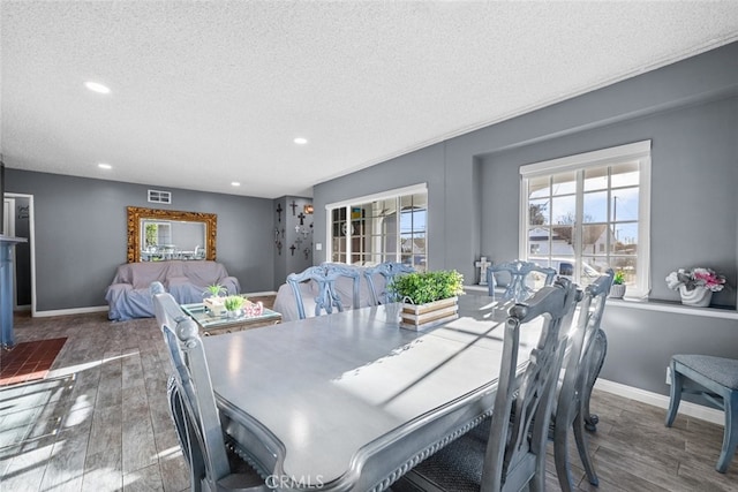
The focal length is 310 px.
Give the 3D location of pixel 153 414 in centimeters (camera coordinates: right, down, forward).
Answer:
(-157, 123, 226)

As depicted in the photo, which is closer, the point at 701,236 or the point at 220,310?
the point at 701,236

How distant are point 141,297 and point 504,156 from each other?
19.6 ft

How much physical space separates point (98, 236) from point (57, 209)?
0.74 metres

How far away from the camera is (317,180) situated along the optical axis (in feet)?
19.5

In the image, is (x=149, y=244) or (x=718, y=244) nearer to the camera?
(x=718, y=244)

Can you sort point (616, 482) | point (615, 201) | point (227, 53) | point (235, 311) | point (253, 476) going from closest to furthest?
point (253, 476) → point (616, 482) → point (227, 53) → point (615, 201) → point (235, 311)

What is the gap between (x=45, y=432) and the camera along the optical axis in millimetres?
2016

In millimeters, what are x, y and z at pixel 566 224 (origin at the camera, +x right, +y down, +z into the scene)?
(1944, -215, 3039)

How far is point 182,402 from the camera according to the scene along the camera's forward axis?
915 millimetres

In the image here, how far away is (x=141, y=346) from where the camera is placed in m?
3.81

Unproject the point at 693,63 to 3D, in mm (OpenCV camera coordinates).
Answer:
(2251, -1264, 2145)

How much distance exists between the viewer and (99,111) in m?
2.91

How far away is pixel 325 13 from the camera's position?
5.70 feet

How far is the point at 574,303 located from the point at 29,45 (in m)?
3.32

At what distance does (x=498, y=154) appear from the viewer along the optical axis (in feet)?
11.4

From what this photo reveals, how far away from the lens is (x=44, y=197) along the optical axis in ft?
17.7

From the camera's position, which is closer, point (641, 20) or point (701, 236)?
point (641, 20)

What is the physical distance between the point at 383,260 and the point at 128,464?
143 inches

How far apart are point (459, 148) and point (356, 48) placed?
1968mm

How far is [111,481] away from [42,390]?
5.54 feet

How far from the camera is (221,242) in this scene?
7.30 metres

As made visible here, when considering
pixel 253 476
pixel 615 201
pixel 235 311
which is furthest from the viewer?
pixel 235 311
